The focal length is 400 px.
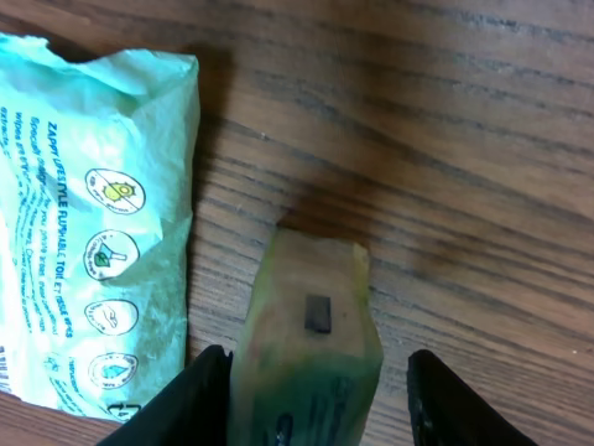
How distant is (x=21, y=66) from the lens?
82mm

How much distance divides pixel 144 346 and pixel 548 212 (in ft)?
0.380

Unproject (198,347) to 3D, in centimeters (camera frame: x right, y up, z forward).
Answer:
(-3.3, -4.2, 13.8)

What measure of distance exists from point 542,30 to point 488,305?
7.1 cm

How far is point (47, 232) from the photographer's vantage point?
0.097 meters

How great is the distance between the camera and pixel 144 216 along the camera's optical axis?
3.77 inches

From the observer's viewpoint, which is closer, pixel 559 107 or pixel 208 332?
pixel 559 107

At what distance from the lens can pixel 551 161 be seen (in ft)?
0.302

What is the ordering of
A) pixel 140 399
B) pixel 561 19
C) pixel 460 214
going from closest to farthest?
pixel 561 19 < pixel 460 214 < pixel 140 399

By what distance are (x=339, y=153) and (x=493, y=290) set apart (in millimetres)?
58

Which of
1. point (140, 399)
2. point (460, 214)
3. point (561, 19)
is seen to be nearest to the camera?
point (561, 19)

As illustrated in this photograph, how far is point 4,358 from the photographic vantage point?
4.90 inches

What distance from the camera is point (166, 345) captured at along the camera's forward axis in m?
0.127

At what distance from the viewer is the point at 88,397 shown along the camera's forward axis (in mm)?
119

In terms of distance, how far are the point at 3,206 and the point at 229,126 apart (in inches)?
2.25

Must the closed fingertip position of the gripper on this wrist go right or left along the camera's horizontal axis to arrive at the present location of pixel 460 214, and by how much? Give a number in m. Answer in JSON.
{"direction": "right", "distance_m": 0.035}

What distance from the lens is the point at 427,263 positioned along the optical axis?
109mm

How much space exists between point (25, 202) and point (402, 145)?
0.090m

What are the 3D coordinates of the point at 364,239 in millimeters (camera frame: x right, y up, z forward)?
(19, -5, 110)

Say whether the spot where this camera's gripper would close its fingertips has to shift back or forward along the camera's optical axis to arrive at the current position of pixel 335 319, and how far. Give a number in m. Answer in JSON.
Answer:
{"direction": "back", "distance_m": 0.019}

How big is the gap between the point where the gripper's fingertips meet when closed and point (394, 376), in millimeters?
42

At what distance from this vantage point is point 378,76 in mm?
94

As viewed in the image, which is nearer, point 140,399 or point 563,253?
point 563,253

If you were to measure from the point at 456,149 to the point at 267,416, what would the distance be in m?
0.073

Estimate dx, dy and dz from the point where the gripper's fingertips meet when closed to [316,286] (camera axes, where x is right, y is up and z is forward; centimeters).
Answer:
(-0.4, 2.1, -1.1)

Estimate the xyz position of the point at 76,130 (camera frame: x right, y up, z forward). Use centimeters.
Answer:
(-4.4, 1.8, 8.3)
